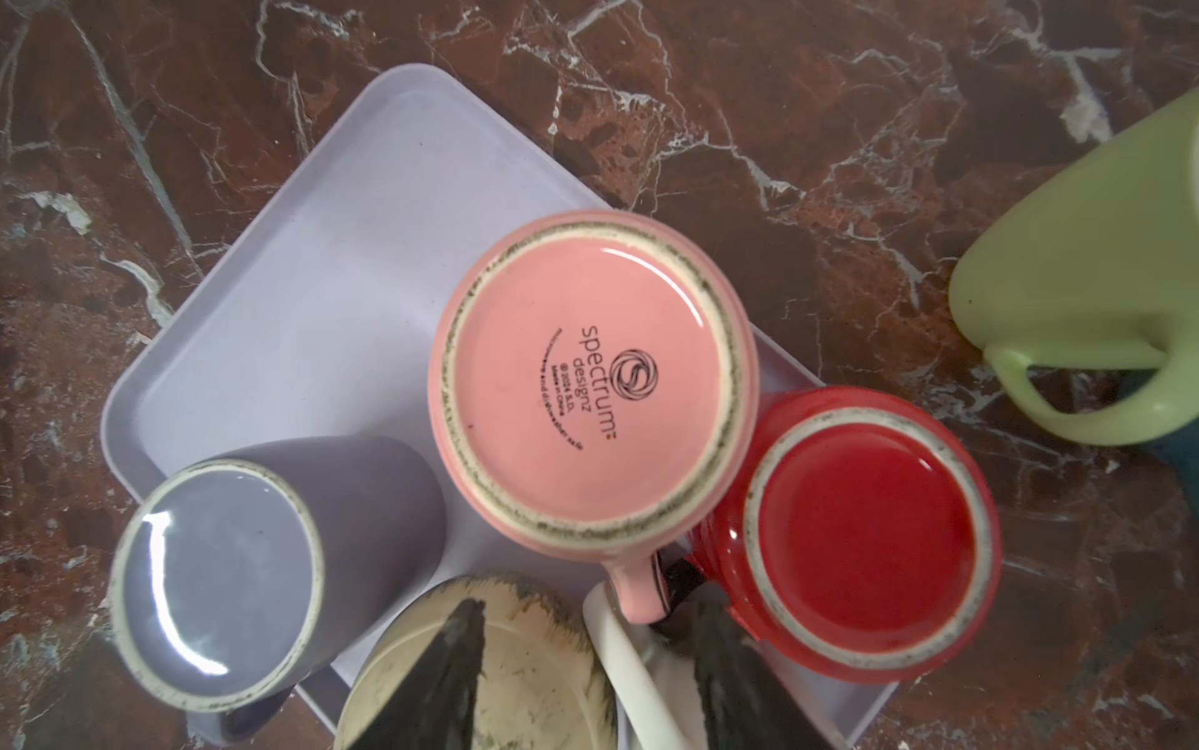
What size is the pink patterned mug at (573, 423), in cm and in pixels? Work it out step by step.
Physical span ≈ 8.1 cm
Endpoints: (514, 539), (674, 230)
Apparent span = √((674 − 514)² + (539 − 230)²) = 348 px
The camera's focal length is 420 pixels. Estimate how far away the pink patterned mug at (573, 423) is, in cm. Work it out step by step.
Depth = focal length × physical span / apparent span = 420 × 8.1 / 348 = 9.8 cm
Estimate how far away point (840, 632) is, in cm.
12.3
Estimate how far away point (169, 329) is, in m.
0.231
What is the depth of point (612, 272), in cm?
10.7
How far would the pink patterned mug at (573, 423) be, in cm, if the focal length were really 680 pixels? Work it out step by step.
Depth = focal length × physical span / apparent span = 680 × 8.1 / 348 = 15.8 cm
